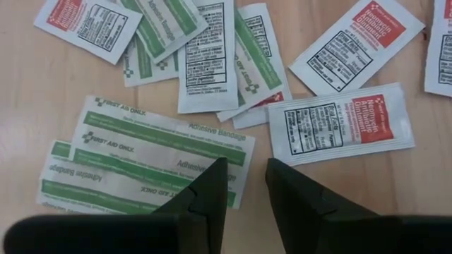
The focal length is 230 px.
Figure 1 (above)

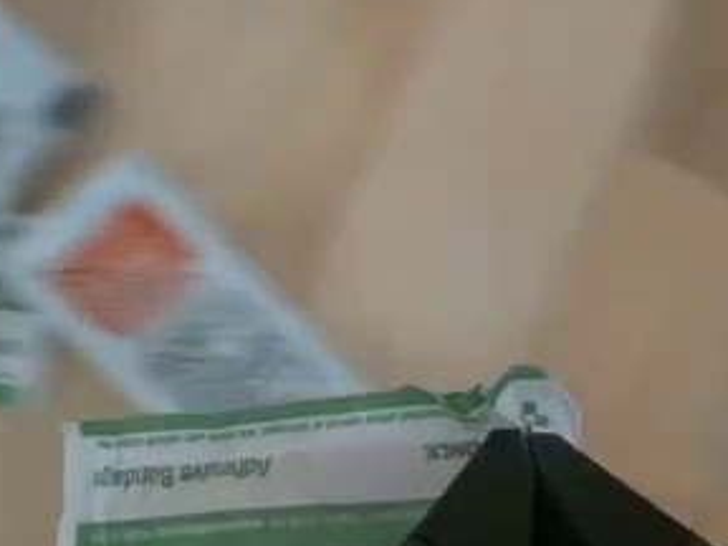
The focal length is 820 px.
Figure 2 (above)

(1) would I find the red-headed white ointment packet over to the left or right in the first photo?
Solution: right
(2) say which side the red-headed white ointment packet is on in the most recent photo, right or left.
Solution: left
